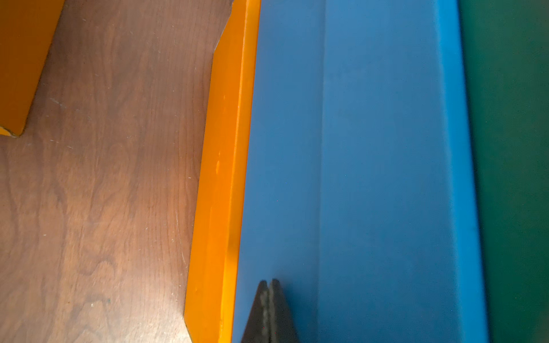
the spot at <141, 70> camera distance (m) = 0.22
farthest of the spot at <230, 179> and the spot at <156, 218> = spot at <156, 218>
camera range to the spot at <183, 246> (m) = 0.23
direct distance the spot at <230, 179>–the spot at <141, 70> (m) = 0.19
the spot at <53, 163> camera depth (m) = 0.18
range the spot at <348, 87> to the spot at <183, 246> (m) = 0.23
measured depth of the spot at <348, 87> (m) = 0.07
